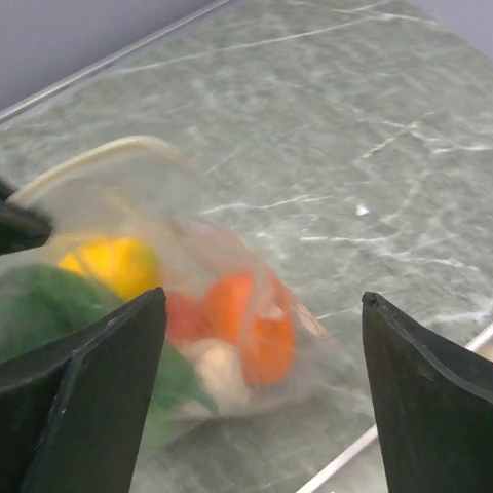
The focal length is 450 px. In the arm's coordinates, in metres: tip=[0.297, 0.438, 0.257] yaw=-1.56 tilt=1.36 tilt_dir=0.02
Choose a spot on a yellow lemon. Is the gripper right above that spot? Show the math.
Yellow lemon: pixel (120, 261)
Spot straight below the gripper: (276, 405)
Error right in the picture ~ -0.083 m
Error up in the picture ~ 0.054 m
Picture right, in the arm's axes = (cos(yaw), sin(yaw)) = (cos(-1.56), sin(-1.56)) = (0.011, -1.000)
Picture up, in the arm's axes = (-sin(yaw), cos(yaw)) = (1.000, 0.011)
Move = error right * picture right + error up * picture up = -0.083 * (0.011, -1.000) + 0.054 * (1.000, 0.011) = (0.053, 0.084) m
New position = tip + move = (0.297, 0.438) + (0.053, 0.084) = (0.350, 0.522) m
Distance to move = sqrt(0.053**2 + 0.084**2) = 0.099 m
Lined up (within 0.02 m)? 0.099 >= 0.02, so no
